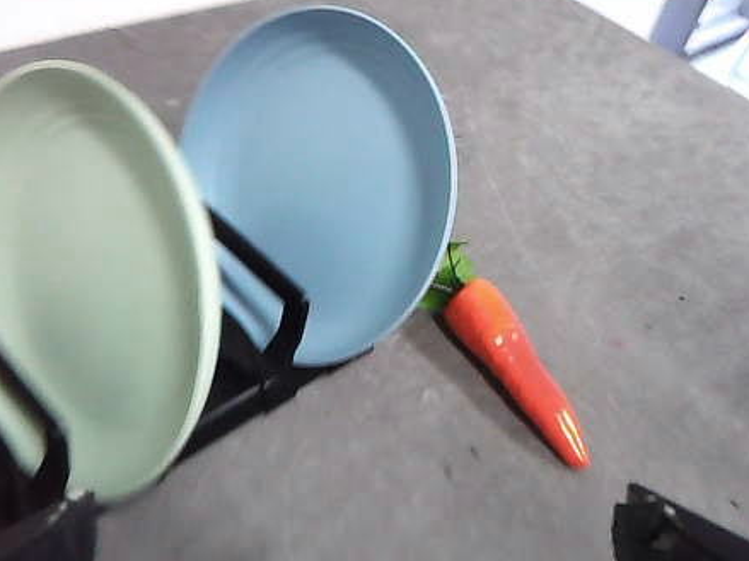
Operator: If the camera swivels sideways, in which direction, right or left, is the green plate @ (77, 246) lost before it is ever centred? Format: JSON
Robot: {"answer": "right"}
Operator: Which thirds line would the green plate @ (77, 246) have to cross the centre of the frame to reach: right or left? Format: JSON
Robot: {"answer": "right"}
